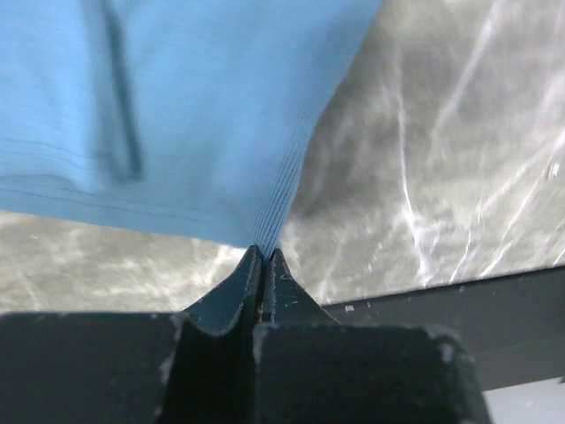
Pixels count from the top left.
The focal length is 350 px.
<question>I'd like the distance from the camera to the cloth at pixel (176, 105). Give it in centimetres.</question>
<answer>15.5 cm, roughly.</answer>
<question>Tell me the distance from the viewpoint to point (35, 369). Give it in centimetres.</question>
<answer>I'd say 3.1 cm.</answer>
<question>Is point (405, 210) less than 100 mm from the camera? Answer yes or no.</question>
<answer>No</answer>
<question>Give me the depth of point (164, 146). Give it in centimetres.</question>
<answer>Roughly 16.2 cm.</answer>
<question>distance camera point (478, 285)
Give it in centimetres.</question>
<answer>It's about 23.8 cm away.</answer>
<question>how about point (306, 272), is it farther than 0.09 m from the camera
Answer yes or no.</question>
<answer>Yes</answer>
